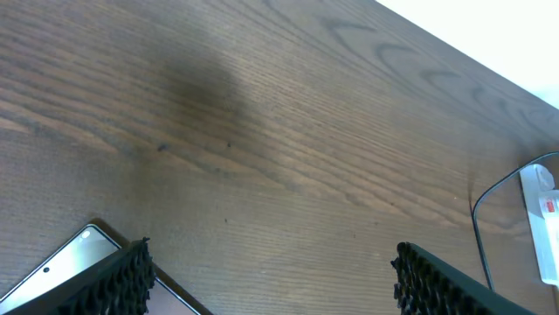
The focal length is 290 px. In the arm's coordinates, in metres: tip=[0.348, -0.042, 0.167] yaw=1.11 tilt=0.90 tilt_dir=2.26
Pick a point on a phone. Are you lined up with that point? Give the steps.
Phone: at (90, 246)
Spot straight below the gripper: (186, 256)
Gap right in the picture ≈ -0.072 m
Gap up in the picture ≈ 0.006 m
Picture right, in the arm's axes = (cos(yaw), sin(yaw)) = (cos(1.11), sin(1.11)) = (0.445, 0.896)
Picture up, in the arm's axes = (-sin(yaw), cos(yaw)) = (-0.896, 0.445)
Move = gap right × picture right + gap up × picture up = -0.072 × (0.445, 0.896) + 0.006 × (-0.896, 0.445) = (-0.037, -0.062) m
Goal = tip + move = (0.348, -0.042) + (-0.037, -0.062) = (0.311, -0.104) m
Distance to move = √((-0.037)² + (-0.062)²) = 0.072 m
Lined up (within 0.02 m)? 0.072 ≥ 0.02, so no
